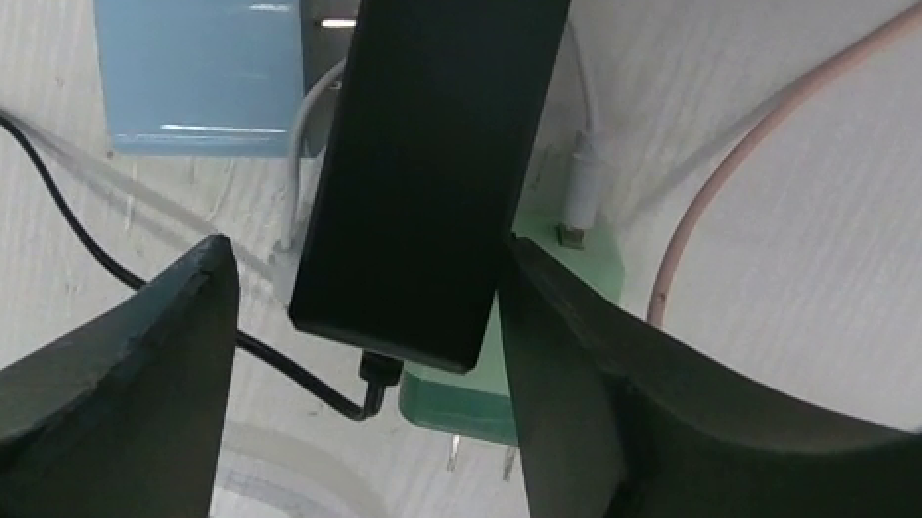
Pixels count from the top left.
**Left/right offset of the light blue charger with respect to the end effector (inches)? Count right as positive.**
-1.2

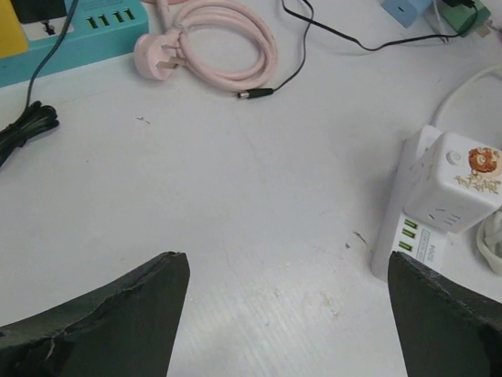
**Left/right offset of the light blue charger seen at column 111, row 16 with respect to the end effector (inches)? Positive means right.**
-5.7

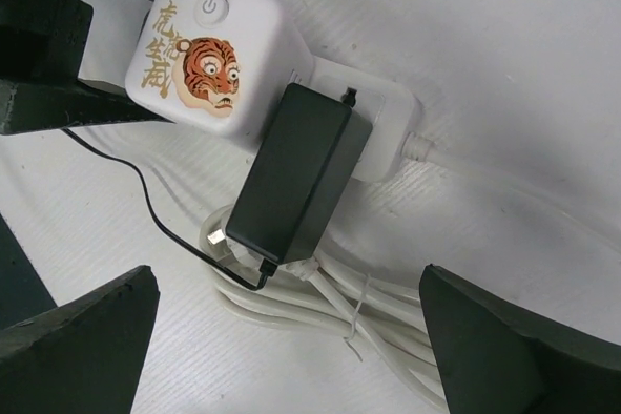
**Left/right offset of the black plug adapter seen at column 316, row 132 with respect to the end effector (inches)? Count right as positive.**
0.4

